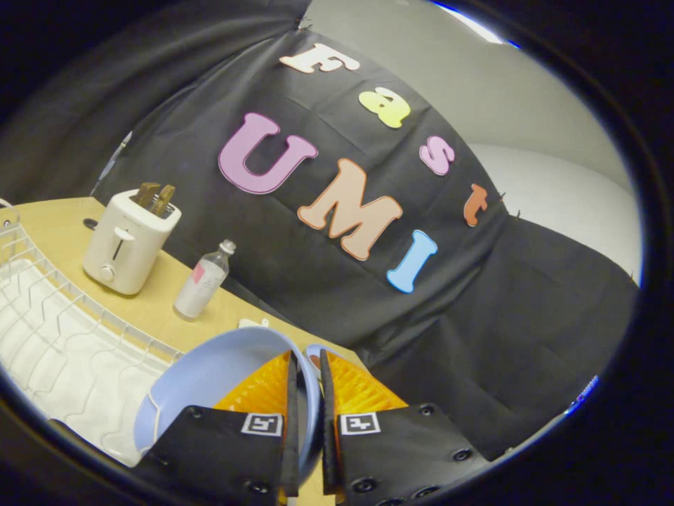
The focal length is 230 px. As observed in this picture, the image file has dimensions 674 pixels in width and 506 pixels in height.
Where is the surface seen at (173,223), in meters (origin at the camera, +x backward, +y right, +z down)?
(-0.359, -0.313, -0.071)

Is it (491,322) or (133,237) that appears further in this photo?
(491,322)

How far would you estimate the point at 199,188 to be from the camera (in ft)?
2.18

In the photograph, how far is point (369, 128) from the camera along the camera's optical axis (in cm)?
86.2

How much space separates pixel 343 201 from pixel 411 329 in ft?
2.61

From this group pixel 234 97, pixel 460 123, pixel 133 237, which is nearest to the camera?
pixel 133 237

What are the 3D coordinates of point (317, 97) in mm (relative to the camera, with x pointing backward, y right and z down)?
(-755, -54, -758)

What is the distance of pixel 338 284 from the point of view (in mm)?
911

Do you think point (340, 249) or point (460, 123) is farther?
point (460, 123)

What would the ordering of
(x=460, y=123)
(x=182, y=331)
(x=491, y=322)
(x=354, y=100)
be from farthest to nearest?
(x=460, y=123) > (x=491, y=322) > (x=354, y=100) > (x=182, y=331)

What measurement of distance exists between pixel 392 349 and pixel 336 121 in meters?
1.22

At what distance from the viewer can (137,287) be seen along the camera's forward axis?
30.3 cm

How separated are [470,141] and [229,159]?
3267 millimetres

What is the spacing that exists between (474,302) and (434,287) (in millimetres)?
325

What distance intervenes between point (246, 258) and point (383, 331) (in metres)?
0.72

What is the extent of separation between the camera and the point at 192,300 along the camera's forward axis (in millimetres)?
373

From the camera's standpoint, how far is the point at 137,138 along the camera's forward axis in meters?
0.50

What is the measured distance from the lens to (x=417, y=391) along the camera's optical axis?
915mm

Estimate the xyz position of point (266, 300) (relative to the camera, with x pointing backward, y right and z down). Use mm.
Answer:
(-826, -266, 206)

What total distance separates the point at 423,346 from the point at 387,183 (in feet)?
3.13

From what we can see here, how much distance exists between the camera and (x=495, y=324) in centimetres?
94.5

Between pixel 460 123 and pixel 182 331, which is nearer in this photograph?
pixel 182 331

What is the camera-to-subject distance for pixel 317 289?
0.89 metres
